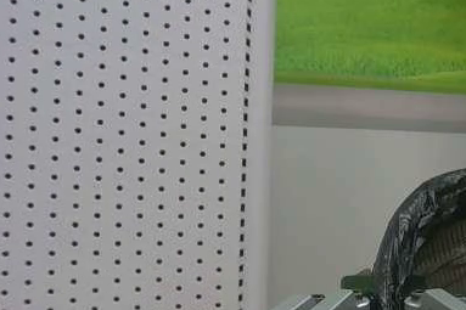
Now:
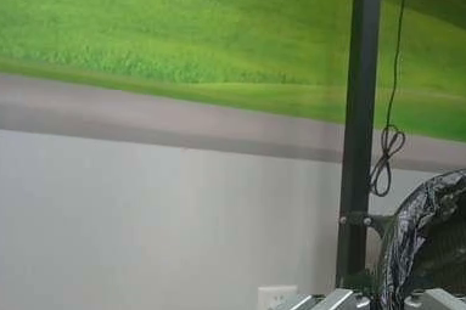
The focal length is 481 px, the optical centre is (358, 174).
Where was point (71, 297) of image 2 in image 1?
[332, 251]
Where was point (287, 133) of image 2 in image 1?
out of view
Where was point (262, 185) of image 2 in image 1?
out of view
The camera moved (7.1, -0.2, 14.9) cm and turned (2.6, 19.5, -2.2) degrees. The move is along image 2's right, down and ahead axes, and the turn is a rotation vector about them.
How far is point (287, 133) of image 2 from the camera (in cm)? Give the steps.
Match in image 1: out of view, so can't triangulate
Estimated depth ≈ 96.0 cm
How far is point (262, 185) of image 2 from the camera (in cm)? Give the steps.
Match in image 1: out of view, so can't triangulate
Estimated depth ≈ 92.7 cm
